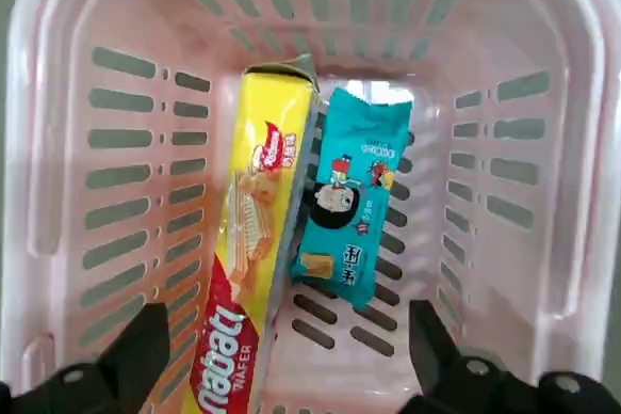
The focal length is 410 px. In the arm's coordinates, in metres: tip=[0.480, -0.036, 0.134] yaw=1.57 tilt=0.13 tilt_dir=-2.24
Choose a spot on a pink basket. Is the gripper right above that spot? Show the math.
Pink basket: at (68, 115)
Going straight down, the gripper lands at: (317, 245)
Offset right in the image ≈ -0.081 m
Offset up in the image ≈ 0.072 m
Image right, in the arm's axes = (cos(yaw), sin(yaw)) = (cos(1.57), sin(1.57)) = (0.001, 1.000)
Image up, in the arm's axes = (-sin(yaw), cos(yaw)) = (-1.000, 0.001)
Move = offset right × image right + offset up × image up = -0.081 × (0.001, 1.000) + 0.072 × (-1.000, 0.001) = (-0.072, -0.081) m
Goal = tip + move = (0.480, -0.036) + (-0.072, -0.081) = (0.408, -0.117) m
Distance to move = √((-0.072)² + (-0.081)²) = 0.108 m
Lined up (within 0.02 m)? 0.108 ≥ 0.02, so no
